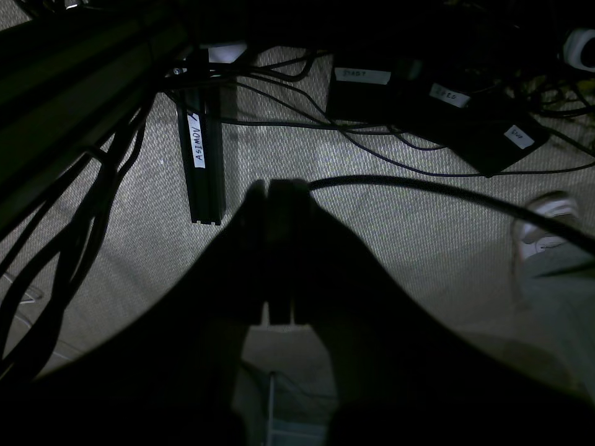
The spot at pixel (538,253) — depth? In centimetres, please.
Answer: About 71.7 centimetres
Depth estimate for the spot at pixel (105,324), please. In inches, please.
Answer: About 38.8 inches
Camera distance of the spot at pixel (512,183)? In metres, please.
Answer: About 0.665 metres
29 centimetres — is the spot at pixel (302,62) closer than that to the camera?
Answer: Nope
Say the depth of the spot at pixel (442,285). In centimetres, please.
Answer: About 83.5 centimetres
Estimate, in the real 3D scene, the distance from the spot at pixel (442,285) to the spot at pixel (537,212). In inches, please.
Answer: About 10.7 inches
